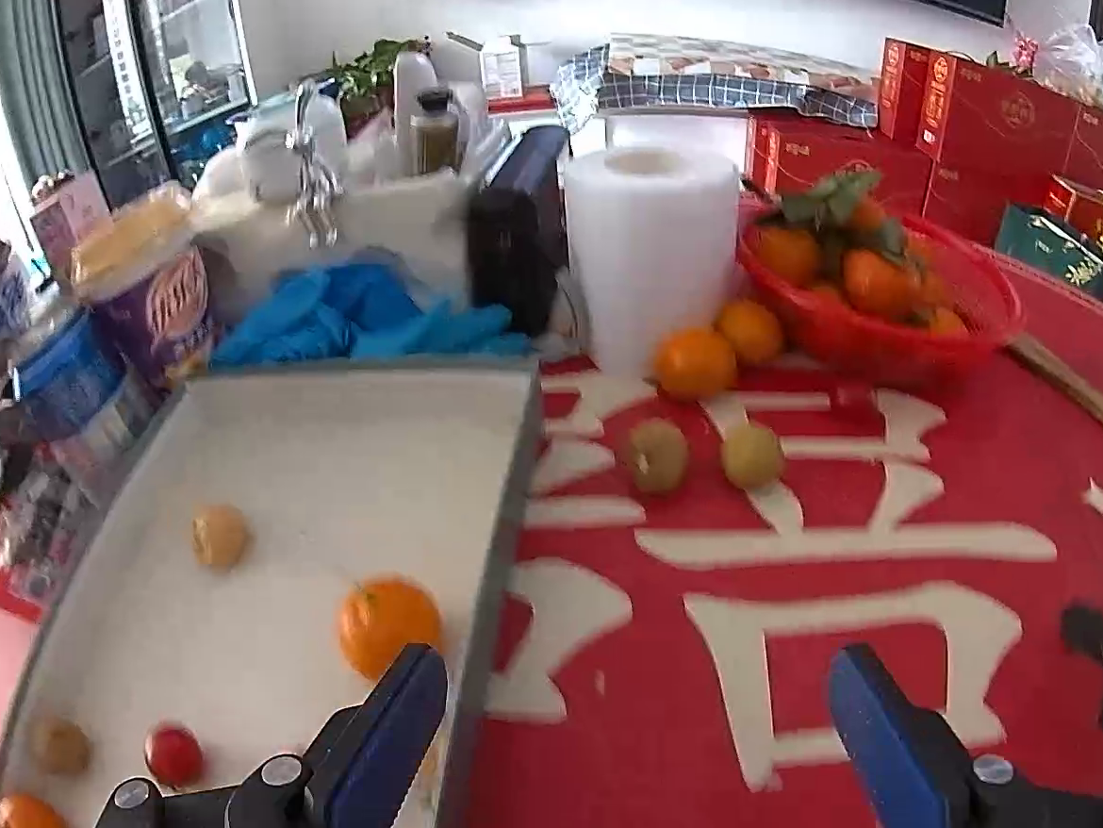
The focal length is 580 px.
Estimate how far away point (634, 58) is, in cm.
116.1
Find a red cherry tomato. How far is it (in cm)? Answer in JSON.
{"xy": [175, 759], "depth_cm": 13.2}
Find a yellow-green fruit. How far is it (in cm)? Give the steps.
Pixel: (751, 453)
Edge pixels: (741, 426), (762, 488)
Span in the image = sqrt((762 - 741)^2 + (488 - 426)^2) = 65 px
Actual span: about 2.5 cm
Depth = focal length * actual span / span in the image = 580 * 2.5 / 65 = 22.3 cm
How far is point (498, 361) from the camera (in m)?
0.233
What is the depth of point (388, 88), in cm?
133.2
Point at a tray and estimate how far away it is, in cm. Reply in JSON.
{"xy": [353, 470], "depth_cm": 23.7}
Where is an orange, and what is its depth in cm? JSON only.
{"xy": [385, 614], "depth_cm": 16.1}
